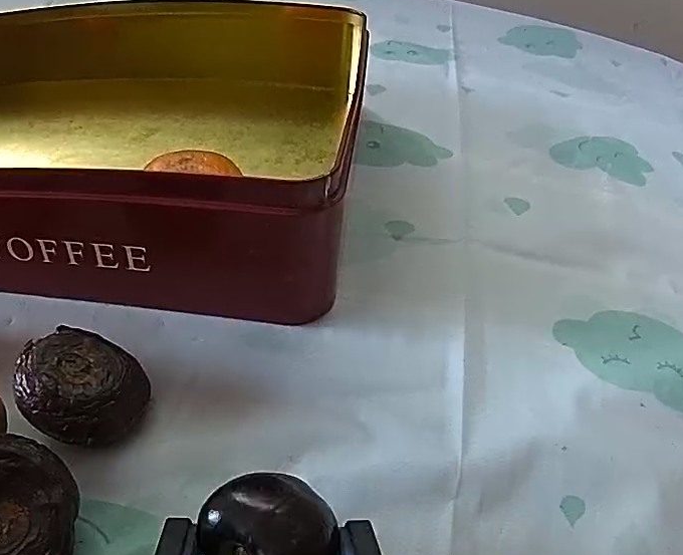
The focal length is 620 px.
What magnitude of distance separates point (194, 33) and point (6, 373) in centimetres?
21.4

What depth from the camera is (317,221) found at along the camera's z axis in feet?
0.561

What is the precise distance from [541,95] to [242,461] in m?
0.302

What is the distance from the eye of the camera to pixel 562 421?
17.3cm

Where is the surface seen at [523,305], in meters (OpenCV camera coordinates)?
(0.064, 0.008, 0.210)

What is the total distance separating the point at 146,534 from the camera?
0.444ft

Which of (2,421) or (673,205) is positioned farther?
(673,205)

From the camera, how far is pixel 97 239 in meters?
0.176

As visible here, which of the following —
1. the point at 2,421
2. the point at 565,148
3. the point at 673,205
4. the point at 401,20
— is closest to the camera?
the point at 2,421

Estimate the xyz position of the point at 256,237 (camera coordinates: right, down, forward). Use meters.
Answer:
(-0.024, -0.011, 0.173)

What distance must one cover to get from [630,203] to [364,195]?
132 mm

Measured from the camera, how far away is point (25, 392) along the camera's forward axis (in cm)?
14.0

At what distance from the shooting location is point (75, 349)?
0.150 m

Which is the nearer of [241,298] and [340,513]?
[340,513]

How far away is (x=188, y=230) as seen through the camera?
0.563 feet

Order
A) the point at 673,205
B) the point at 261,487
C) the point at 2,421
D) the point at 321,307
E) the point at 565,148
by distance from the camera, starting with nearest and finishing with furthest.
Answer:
the point at 261,487
the point at 2,421
the point at 321,307
the point at 673,205
the point at 565,148

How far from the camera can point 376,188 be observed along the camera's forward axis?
0.843 feet

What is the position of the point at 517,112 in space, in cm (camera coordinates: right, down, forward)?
(10.0, -9.5, 33.3)

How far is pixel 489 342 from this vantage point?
0.195 metres

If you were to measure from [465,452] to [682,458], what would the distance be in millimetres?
74

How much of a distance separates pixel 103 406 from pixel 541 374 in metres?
0.130

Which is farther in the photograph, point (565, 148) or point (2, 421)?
point (565, 148)

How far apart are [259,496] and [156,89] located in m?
0.267
